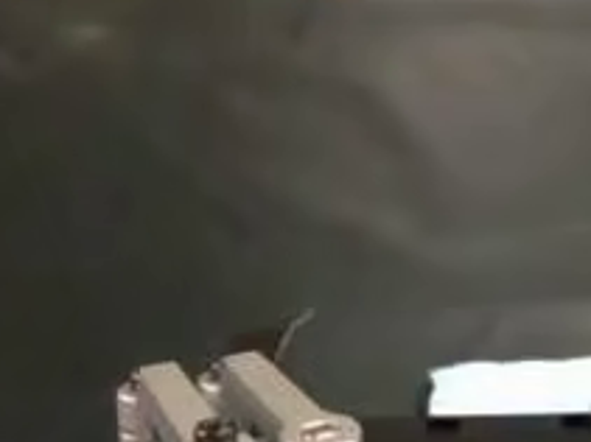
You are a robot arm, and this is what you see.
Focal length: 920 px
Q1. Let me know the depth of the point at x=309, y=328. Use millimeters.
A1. approx. 299 mm

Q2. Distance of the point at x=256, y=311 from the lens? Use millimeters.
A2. approx. 303 mm

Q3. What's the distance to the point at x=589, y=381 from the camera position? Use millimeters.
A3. approx. 276 mm

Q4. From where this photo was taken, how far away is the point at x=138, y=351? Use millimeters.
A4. approx. 294 mm

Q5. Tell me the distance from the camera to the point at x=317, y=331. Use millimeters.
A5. approx. 298 mm

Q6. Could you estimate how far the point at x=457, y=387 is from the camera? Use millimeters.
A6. approx. 276 mm

